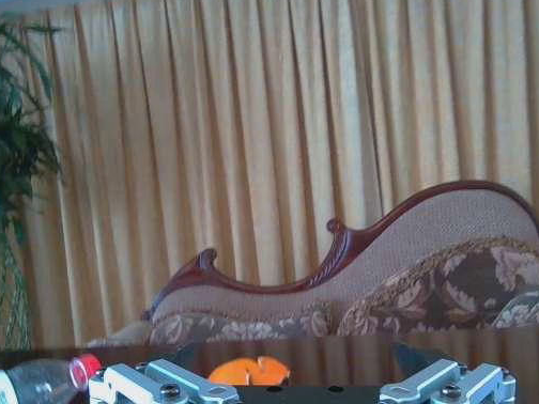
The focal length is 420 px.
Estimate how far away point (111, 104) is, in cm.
242.2
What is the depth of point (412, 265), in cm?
149.2
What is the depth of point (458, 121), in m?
2.16
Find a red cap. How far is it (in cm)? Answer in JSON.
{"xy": [85, 364], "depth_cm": 42.7}
